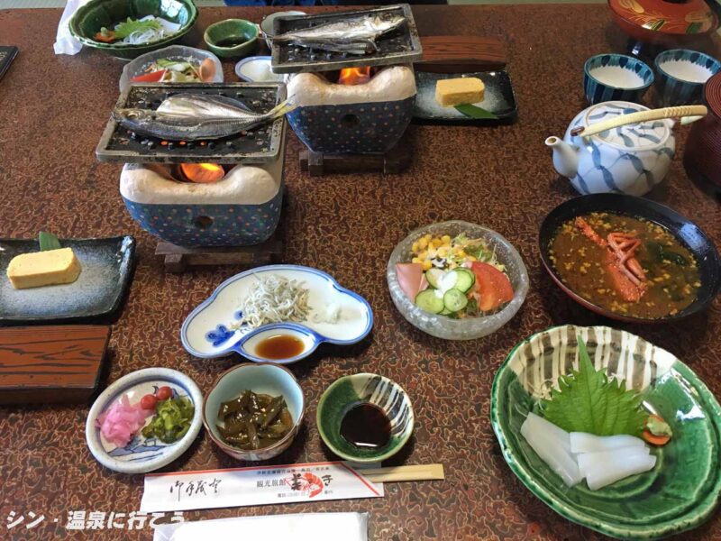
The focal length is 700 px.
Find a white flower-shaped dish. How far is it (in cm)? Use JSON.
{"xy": [243, 339], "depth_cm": 66.5}
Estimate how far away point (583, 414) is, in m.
0.59
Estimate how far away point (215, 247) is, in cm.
75.0
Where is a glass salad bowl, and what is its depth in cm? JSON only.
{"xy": [465, 323], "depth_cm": 65.8}
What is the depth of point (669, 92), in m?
0.91
